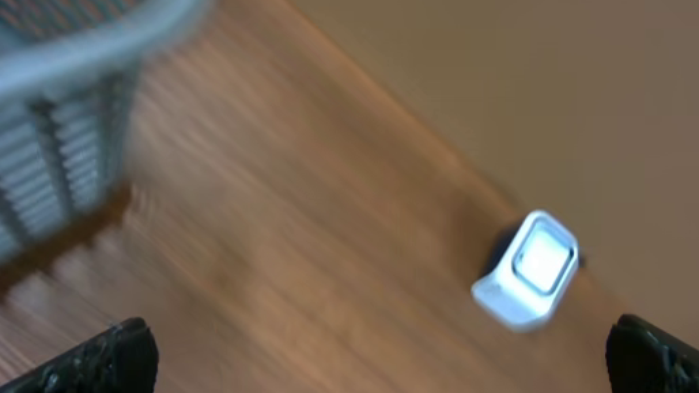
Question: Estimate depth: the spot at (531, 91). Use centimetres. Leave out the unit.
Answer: 52.7

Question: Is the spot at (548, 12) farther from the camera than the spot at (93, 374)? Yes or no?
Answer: Yes

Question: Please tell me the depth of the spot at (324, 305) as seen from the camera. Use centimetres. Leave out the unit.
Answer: 49.1

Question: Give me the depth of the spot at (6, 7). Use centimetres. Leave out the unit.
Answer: 40.7

